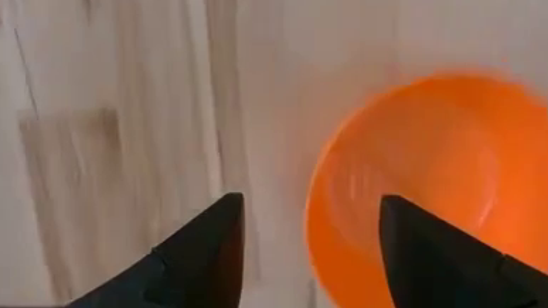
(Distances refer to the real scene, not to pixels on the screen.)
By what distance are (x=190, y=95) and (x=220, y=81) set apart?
1.5cm

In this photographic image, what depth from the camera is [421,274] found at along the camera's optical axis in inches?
3.30

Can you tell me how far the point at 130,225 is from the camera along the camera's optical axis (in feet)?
0.74

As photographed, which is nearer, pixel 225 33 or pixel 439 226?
pixel 439 226

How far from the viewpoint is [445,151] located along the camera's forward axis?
23.0 centimetres

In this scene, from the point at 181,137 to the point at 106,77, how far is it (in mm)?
44

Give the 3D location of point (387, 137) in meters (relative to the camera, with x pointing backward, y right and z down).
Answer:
(-0.226, 0.056, -0.008)

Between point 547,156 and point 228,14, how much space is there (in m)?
0.15

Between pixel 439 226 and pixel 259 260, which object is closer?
pixel 439 226

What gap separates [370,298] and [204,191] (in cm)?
9.3

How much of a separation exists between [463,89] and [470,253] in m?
0.15

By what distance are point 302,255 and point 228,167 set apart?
0.06m

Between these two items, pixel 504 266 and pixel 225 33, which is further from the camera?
pixel 225 33

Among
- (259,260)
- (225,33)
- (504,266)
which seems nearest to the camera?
(504,266)

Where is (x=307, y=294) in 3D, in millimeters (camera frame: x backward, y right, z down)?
(-245, 18, 75)

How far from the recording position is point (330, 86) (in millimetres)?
221

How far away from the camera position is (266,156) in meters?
0.23

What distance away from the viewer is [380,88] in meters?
0.22

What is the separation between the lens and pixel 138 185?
0.728 feet

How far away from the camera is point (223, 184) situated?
0.23 m

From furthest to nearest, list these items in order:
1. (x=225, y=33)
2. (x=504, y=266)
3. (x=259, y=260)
(x=259, y=260)
(x=225, y=33)
(x=504, y=266)

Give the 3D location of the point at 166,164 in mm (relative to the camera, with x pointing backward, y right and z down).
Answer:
(-221, -52, 5)

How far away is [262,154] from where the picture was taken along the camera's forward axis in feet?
0.74
